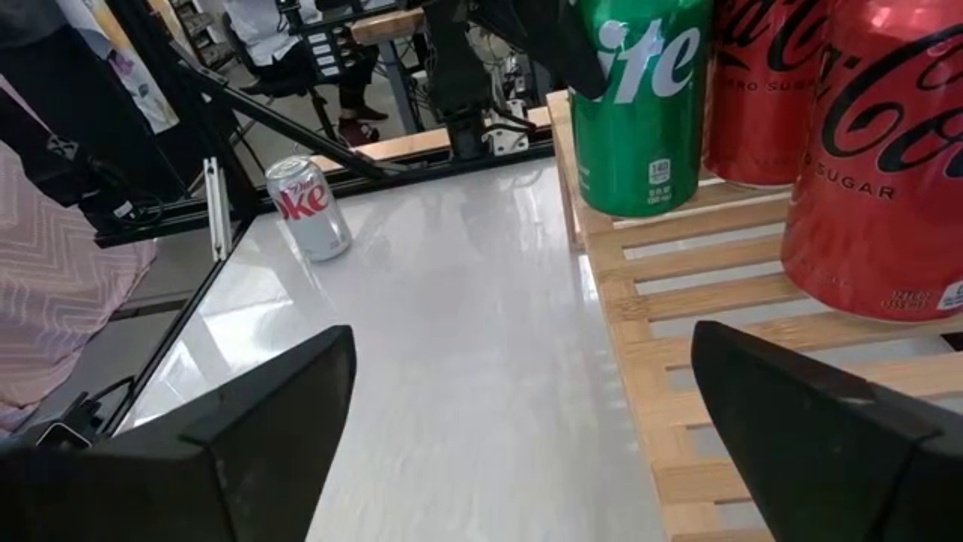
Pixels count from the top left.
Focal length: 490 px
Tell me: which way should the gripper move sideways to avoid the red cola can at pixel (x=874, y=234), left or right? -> left
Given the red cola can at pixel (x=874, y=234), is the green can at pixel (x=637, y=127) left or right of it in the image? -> left
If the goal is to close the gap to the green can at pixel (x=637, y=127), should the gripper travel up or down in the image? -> up
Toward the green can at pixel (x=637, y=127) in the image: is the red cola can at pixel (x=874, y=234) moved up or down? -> up
